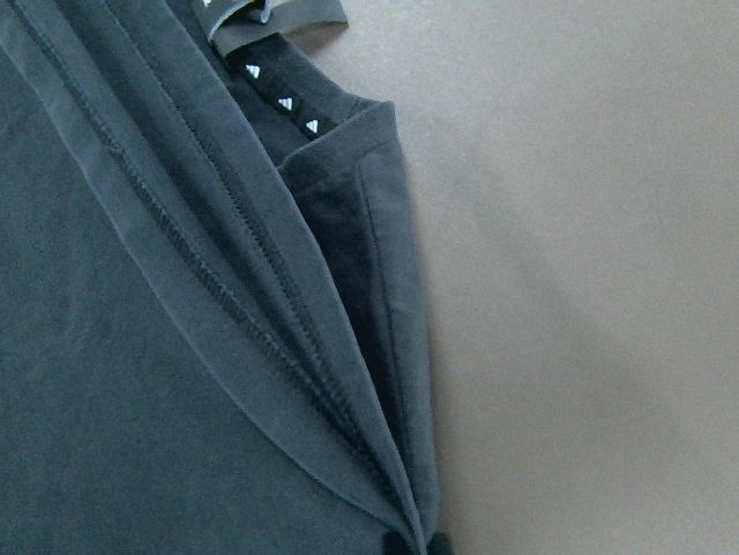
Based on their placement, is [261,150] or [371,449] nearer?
[371,449]

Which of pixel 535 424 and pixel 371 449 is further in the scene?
pixel 535 424

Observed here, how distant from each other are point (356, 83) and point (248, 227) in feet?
0.256

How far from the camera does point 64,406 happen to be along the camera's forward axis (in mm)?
229

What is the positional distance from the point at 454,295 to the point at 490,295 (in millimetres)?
14

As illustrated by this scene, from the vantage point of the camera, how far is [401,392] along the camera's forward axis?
0.185 meters

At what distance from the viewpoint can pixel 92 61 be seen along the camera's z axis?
0.225 m

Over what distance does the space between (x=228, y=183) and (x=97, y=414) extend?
4.51 inches

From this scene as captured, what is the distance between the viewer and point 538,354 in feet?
0.667

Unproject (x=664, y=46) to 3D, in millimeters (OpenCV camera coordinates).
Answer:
(115, -90, 209)

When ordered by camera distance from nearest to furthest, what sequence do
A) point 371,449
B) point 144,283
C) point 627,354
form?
point 371,449, point 627,354, point 144,283

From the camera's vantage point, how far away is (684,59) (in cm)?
20.7

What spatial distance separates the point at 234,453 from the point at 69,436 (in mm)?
77

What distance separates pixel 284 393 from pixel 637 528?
13.7cm

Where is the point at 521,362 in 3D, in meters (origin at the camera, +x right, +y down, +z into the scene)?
(0.057, 0.033, 0.204)

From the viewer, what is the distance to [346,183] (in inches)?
8.06

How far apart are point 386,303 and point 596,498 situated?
0.105 meters

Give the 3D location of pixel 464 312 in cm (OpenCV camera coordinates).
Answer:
(3.7, 1.4, 20.9)

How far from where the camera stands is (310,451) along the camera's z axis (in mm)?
192

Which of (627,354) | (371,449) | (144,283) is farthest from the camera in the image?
(144,283)

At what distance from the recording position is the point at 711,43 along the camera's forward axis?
0.677 ft

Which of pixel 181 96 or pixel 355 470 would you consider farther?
pixel 181 96

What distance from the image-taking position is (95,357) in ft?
0.753
